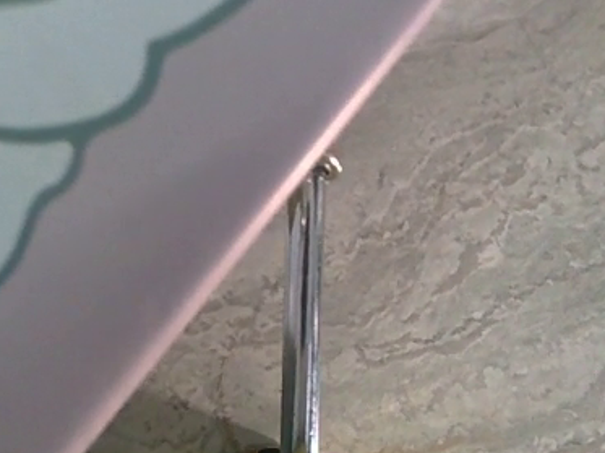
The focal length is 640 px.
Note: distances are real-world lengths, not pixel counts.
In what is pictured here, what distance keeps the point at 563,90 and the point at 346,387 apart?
2.82 inches

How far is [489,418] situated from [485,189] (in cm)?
4.5

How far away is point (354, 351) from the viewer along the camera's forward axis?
0.118 meters

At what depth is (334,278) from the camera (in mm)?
117

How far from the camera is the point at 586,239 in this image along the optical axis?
0.129 m

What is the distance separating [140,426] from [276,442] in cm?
2.5

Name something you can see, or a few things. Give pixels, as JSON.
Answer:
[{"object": "key", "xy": [304, 314]}]

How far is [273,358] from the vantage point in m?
0.115

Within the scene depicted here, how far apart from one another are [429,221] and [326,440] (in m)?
0.045

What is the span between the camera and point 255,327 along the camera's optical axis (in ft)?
0.374

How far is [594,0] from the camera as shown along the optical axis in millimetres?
129

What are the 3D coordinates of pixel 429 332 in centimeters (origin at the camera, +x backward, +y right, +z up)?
(-12.2, 2.4, -2.0)

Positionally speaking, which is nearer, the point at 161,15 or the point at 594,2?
the point at 161,15

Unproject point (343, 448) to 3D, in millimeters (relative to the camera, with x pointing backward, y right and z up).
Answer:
(-118, 8, -42)

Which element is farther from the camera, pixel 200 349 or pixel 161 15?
pixel 200 349

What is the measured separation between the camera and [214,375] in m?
0.112

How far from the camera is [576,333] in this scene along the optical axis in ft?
0.423
